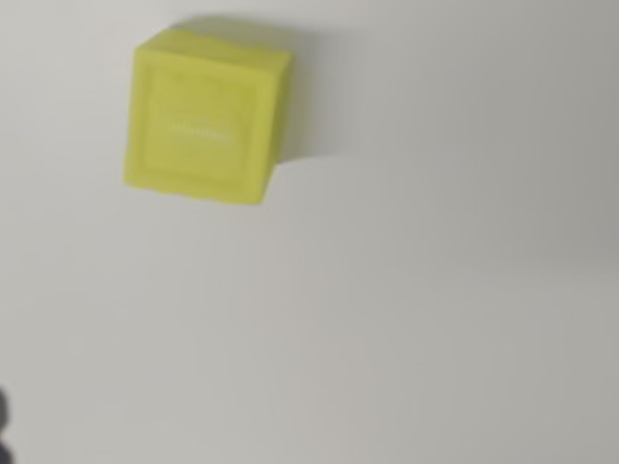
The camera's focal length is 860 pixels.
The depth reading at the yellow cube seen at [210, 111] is 12.9 in.
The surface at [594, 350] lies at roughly 16.1 in from the camera.
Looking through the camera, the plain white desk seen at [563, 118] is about 14.6 in away.
